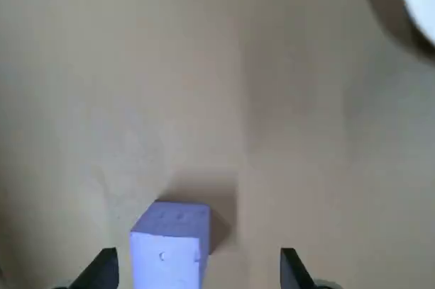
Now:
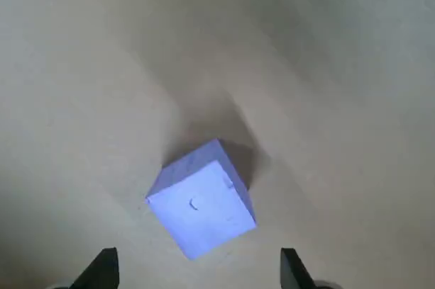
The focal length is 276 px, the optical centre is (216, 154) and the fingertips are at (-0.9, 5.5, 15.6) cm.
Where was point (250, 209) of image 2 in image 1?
[200, 283]
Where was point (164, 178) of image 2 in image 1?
[151, 220]
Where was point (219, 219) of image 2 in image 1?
[174, 277]
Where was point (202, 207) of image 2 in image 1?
[167, 261]
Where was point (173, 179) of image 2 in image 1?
[157, 228]
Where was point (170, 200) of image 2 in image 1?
[146, 245]
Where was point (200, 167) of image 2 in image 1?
[182, 234]
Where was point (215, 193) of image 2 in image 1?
[182, 258]
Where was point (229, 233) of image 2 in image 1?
out of view
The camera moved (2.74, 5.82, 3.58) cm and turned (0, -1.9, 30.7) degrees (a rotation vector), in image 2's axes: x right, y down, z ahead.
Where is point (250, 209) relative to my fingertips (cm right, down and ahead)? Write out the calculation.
Same point in image 1: (200, 283)
Lens distortion: small
Corrected for the turn = (200, 283) rotated by (0, 1.9, -30.7) degrees = (277, 271)
Shift in y = 271 - 209 = 62 px
Pixels from centre = 271 - 154 = 117 px
Depth = (focal length * move down - pixels from centre * move ahead) / shift = (276 * 5.82 - 117 * 3.58) / 62 = (1606.32 - 418.86) / 62 = 1187.46 / 62 = 19.2 cm
Right of the camera = (x - centre x) * depth / focal length = (250 - 216) * 19.2 / 276 = 2.4 cm
Down from the camera = (y - centre y) * depth / focal length = (209 - 154) * 19.2 / 276 = 3.8 cm
Offset = (right, down, depth) - fingertips = (2.4, 3.8, 19.2) - (-0.9, 5.5, 15.6) = (3.3, -1.7, 3.6) cm
Between the fingers? no
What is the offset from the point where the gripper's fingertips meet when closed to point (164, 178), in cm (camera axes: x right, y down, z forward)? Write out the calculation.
Same point in image 1: (151, 220)
Lens distortion: small
Corrected for the turn = (151, 220) rotated by (0, 1.9, -30.7) degrees = (203, 241)
Shift in y = 241 - 178 = 63 px
Pixels from centre = 241 - 154 = 87 px
Depth = (focal length * move down - pixels from centre * move ahead) / shift = (276 * 5.82 - 87 * 3.58) / 63 = (1606.32 - 311.46) / 63 = 1294.86 / 63 = 20.6 cm
Right of the camera = (x - centre x) * depth / focal length = (164 - 216) * 20.6 / 276 = -3.9 cm
Down from the camera = (y - centre y) * depth / focal length = (178 - 154) * 20.6 / 276 = 1.8 cm
Offset = (right, down, depth) - fingertips = (-3.9, 1.8, 20.6) - (-0.9, 5.5, 15.6) = (-3.0, -3.7, 5.0) cm
Between the fingers? no
